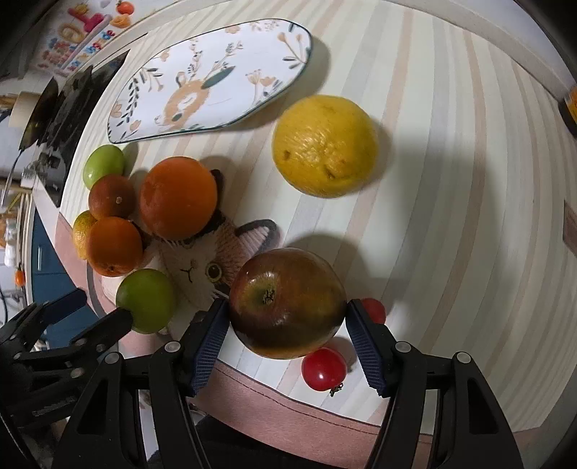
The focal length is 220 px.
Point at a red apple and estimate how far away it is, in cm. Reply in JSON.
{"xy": [287, 295], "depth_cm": 9.7}
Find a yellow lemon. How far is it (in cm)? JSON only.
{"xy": [325, 145], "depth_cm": 9.7}
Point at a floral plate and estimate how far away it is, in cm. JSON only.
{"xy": [209, 80], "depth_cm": 17.5}
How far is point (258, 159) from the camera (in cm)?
16.5
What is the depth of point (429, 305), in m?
0.130
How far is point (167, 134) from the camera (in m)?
0.157
